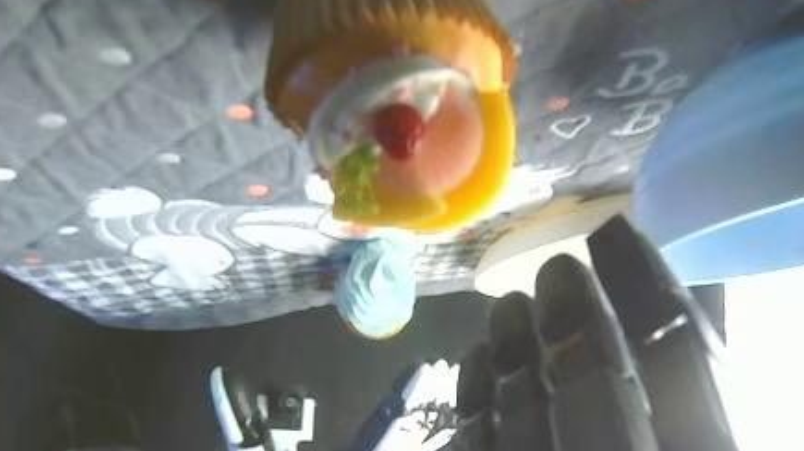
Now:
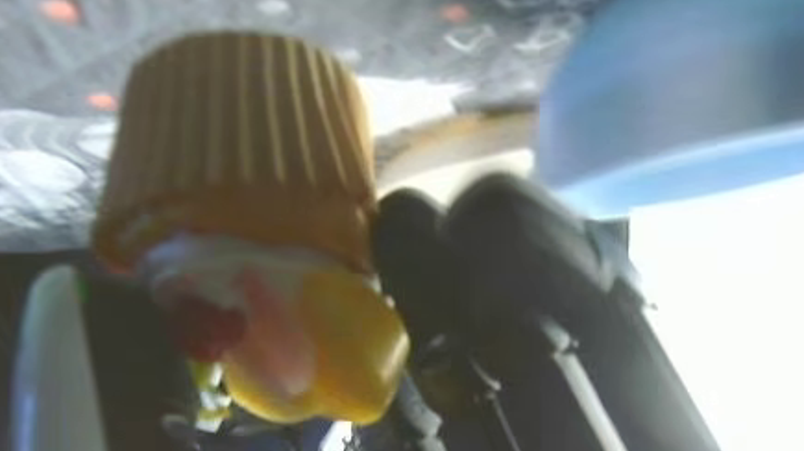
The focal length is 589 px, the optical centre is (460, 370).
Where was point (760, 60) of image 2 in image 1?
out of view
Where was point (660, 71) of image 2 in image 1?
[751, 137]
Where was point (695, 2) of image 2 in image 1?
[780, 78]
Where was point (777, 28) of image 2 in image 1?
out of view
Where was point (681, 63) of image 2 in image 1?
[769, 129]
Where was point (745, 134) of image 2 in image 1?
out of view
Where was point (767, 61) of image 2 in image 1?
out of view
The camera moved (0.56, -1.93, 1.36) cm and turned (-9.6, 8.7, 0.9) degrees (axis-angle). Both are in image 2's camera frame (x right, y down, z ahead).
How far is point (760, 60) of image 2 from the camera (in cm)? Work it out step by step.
In image 1: out of view, so can't triangulate
Estimated depth ≈ 15.3 cm
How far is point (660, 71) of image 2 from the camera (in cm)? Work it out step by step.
In image 1: (751, 137)
Lens distortion: small
Corrected for the turn = (751, 137) rotated by (9.6, -8.7, -0.9) degrees = (661, 29)
Disparity in y = 29 − 71 = -42 px
Pixels from centre = 29 − 370 = -341 px
Depth = (focal length × move down − pixels from centre × move ahead) ÷ disparity = (589 × (-1.93) − (-341) × 1.36) ÷ (-42) = (-1136.77 − (-463.76)) ÷ (-42) = -673.01 ÷ (-42) = 16.0 cm
